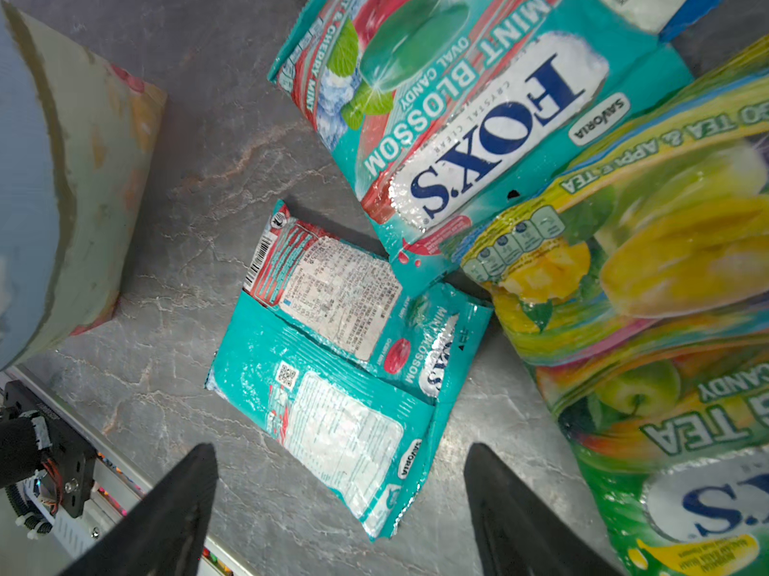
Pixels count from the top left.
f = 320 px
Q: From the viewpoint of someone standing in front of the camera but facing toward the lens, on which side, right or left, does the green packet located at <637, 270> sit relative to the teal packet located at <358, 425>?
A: left
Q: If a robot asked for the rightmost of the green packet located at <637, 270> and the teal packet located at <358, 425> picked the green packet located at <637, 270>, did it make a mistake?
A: no
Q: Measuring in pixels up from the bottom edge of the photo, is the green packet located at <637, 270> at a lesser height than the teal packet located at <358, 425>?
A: no
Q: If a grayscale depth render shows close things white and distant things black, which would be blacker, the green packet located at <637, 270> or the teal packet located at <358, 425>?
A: the teal packet
